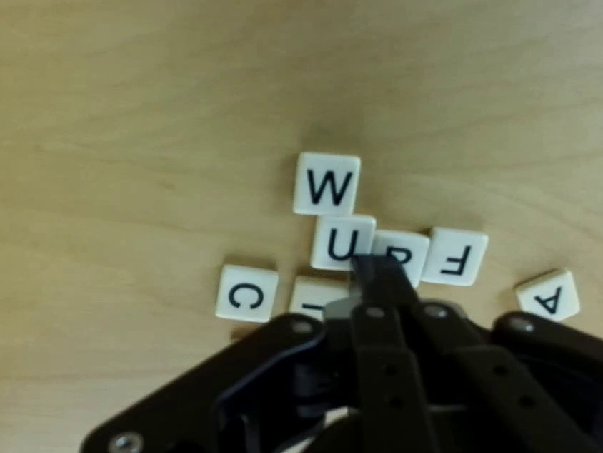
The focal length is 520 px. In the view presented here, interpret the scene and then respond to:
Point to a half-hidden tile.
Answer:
(316, 294)

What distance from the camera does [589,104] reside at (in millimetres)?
159

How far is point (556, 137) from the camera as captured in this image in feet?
0.534

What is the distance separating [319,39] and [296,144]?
30mm

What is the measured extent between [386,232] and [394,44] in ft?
0.186

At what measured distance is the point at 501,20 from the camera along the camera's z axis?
0.147 meters

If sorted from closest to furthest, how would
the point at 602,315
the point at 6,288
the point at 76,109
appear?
the point at 76,109
the point at 6,288
the point at 602,315

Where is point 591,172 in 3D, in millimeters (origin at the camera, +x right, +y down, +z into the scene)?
(92, -17, 169)

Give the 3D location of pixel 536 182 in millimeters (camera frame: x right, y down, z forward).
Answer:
(74, -14, 168)

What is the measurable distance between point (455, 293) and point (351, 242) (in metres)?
0.045

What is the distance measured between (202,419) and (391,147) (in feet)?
0.326

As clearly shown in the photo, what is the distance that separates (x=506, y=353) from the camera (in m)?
0.105

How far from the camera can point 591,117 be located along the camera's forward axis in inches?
6.35

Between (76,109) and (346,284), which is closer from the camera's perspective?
(76,109)

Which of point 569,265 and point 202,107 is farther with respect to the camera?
point 569,265

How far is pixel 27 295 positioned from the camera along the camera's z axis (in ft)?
0.548

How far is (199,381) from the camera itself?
0.101m

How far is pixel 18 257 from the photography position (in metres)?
0.162
